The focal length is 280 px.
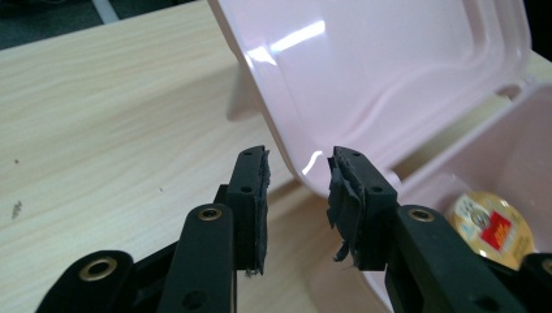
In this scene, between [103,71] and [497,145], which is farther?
[103,71]

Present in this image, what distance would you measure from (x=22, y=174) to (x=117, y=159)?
0.08m

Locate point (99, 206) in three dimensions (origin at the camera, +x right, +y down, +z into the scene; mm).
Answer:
(-156, 44, 248)

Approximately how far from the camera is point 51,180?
0.838ft

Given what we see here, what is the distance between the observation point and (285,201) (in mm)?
268

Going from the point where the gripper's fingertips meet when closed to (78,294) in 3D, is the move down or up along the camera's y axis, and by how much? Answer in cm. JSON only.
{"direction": "down", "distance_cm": 1.8}

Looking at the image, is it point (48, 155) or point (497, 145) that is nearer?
point (497, 145)

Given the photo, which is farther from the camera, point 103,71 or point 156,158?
point 103,71

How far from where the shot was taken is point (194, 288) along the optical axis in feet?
0.16

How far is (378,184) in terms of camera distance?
0.08m

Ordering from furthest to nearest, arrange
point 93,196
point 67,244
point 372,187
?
1. point 93,196
2. point 67,244
3. point 372,187

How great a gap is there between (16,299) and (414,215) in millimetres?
277

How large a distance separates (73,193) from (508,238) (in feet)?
1.25

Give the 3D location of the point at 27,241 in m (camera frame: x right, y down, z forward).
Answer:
(-0.201, 0.069, 0.227)

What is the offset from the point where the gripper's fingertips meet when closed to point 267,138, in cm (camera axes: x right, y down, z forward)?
(-1.9, -2.6, 19.1)

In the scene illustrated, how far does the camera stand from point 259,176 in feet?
0.29

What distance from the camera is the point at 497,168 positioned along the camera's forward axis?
0.26 m

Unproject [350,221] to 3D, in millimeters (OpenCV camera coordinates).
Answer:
(22, 19, 84)

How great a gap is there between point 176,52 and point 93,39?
0.11 metres

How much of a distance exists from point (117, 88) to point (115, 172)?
112mm

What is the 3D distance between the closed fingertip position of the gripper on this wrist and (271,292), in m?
0.15

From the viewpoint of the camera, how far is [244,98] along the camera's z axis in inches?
13.04

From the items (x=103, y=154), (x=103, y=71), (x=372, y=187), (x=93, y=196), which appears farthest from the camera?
(x=103, y=71)

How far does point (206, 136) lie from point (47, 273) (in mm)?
172

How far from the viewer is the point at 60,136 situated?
0.28 meters

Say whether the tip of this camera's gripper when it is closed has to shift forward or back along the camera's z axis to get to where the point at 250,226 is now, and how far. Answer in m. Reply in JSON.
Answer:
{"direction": "back", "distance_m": 0.036}

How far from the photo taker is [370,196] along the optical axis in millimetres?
75
